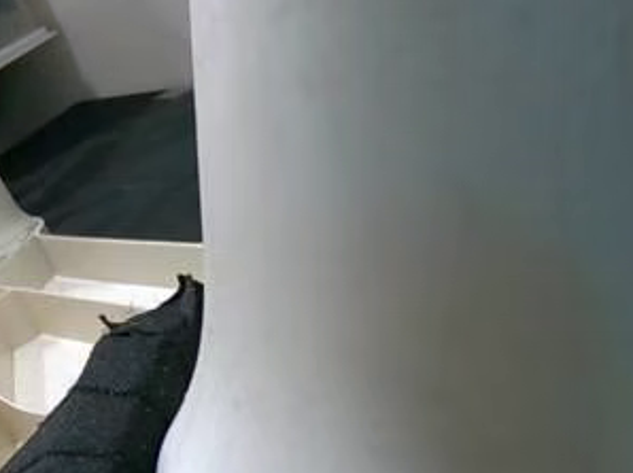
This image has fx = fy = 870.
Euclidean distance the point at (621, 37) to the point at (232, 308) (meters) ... 0.034
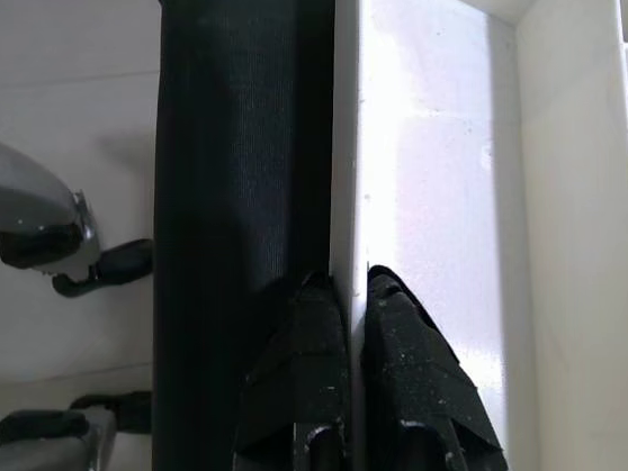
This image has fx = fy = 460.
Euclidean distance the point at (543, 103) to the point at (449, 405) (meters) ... 0.141
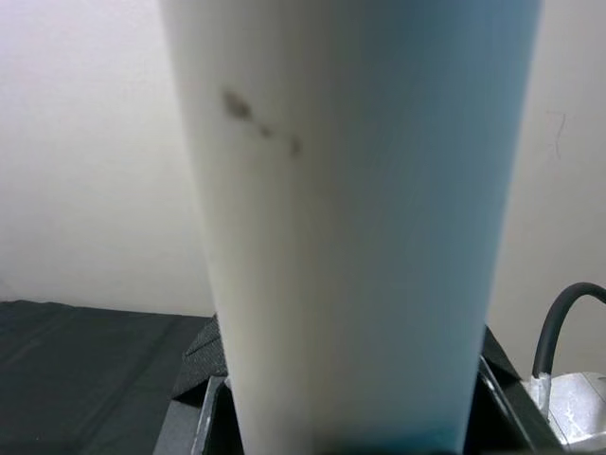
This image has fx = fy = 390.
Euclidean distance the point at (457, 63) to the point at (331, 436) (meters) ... 0.064
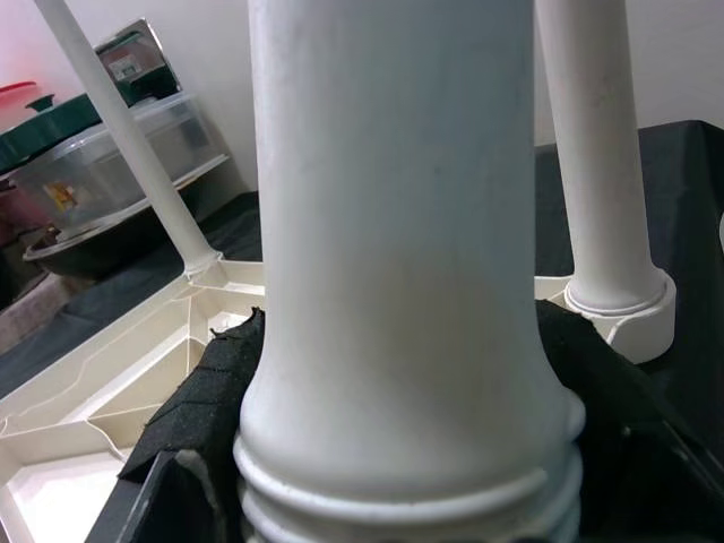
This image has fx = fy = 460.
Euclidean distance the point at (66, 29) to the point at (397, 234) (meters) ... 0.565
